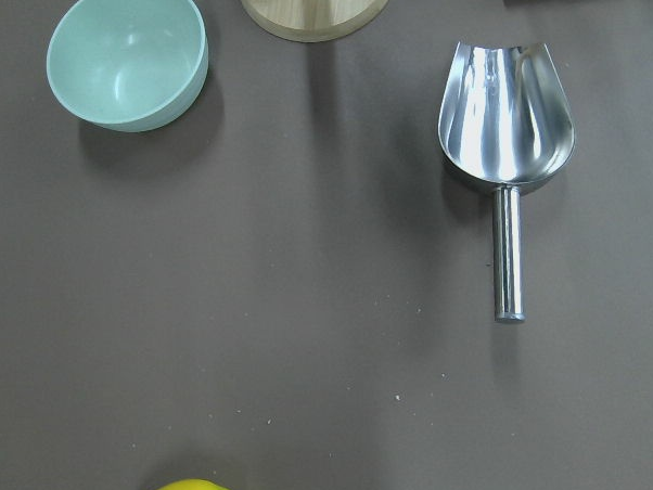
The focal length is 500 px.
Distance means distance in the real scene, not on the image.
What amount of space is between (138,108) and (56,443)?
28.4cm

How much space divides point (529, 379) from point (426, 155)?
18.8 cm

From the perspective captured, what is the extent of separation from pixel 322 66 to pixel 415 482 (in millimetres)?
343

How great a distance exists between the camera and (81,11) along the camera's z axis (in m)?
0.424

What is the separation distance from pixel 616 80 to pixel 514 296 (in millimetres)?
218

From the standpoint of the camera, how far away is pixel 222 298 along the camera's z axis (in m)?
0.402

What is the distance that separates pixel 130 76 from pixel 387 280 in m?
0.296

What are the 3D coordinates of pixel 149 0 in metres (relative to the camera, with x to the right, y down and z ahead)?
(-0.153, -0.212, 0.433)

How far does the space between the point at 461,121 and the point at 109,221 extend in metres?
0.303

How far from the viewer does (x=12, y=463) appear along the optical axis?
1.287ft

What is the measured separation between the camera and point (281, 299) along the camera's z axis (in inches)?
15.57

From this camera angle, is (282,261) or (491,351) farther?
(282,261)

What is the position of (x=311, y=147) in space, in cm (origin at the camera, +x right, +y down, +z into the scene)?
(-1.2, -8.2, 42.3)

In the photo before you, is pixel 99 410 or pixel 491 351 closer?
pixel 491 351

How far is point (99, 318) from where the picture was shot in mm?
411

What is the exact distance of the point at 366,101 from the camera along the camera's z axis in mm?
427

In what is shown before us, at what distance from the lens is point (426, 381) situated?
0.368m

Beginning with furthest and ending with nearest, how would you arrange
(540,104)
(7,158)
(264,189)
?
(7,158) > (264,189) > (540,104)

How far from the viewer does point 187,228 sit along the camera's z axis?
1.378 feet

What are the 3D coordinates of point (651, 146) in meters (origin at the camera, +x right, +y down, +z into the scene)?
(0.253, -0.076, 0.387)

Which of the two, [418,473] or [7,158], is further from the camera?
[7,158]

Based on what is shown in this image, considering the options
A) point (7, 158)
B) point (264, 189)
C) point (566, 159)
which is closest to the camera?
point (566, 159)

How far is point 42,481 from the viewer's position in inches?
15.20
